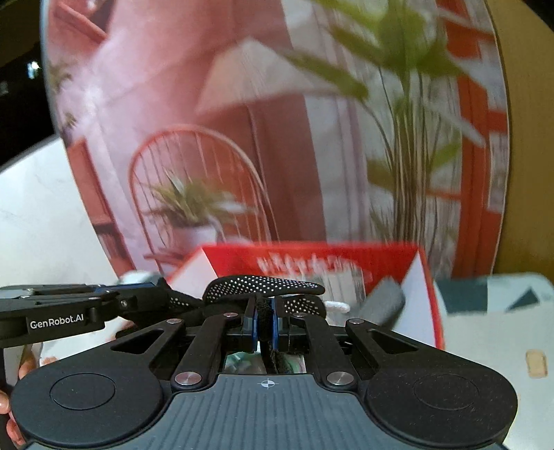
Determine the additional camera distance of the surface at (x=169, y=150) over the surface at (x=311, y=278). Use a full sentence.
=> Along the viewing axis, the surface at (x=169, y=150) lies beyond the surface at (x=311, y=278) by 0.217 m.
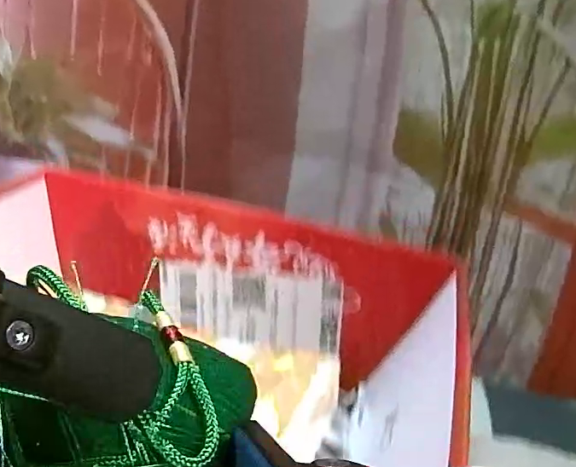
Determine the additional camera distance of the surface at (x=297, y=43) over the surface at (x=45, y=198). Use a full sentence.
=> Along the viewing axis, the surface at (x=297, y=43) lies beyond the surface at (x=45, y=198) by 0.123 m.
